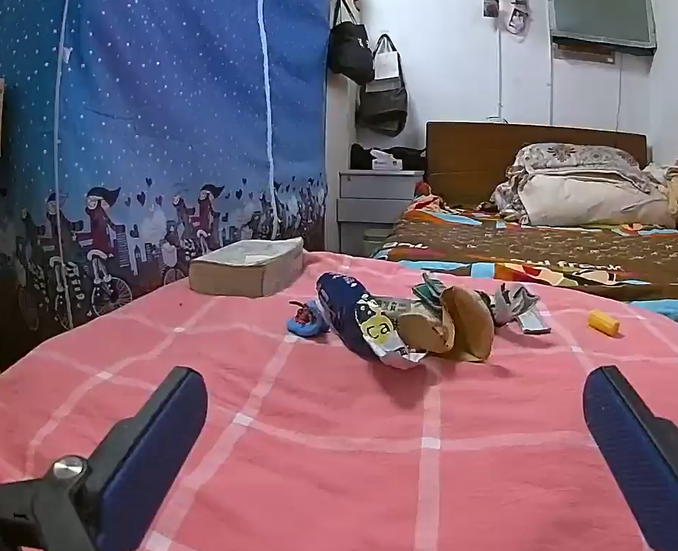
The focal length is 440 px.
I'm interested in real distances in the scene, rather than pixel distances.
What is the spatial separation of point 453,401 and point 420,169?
94.25 inches

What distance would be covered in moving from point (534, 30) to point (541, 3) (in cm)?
20.3

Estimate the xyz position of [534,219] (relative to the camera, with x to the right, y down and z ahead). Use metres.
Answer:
(0.881, -0.248, 1.854)

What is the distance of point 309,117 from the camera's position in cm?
168.7

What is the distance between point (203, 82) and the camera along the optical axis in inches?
38.07

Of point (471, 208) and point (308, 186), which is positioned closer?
point (308, 186)

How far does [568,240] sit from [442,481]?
151.6cm

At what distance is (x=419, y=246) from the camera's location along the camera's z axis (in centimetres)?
125.6

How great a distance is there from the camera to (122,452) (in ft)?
0.250

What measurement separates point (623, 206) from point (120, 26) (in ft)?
6.891

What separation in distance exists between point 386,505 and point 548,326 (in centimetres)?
22.2

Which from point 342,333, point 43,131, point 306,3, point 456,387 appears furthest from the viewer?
point 306,3

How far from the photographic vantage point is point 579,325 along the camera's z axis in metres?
0.339

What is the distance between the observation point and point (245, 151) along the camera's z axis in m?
1.192

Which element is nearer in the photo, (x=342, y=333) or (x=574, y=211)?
(x=342, y=333)

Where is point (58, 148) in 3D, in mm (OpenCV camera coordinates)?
(-502, -211, 641)

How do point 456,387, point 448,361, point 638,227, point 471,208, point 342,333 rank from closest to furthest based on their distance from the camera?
point 456,387 < point 448,361 < point 342,333 < point 638,227 < point 471,208

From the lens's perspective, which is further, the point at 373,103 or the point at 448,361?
the point at 373,103

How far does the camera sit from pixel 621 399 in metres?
0.080

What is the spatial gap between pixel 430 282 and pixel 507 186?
1.999m

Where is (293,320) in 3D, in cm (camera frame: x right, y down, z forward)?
(-3.6, 3.5, 34.4)

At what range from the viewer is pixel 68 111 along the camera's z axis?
64.0 centimetres

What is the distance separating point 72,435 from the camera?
0.198 metres
